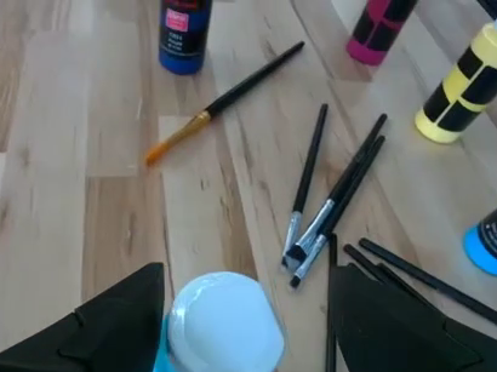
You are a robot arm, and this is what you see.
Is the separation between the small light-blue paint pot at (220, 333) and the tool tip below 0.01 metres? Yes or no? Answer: no
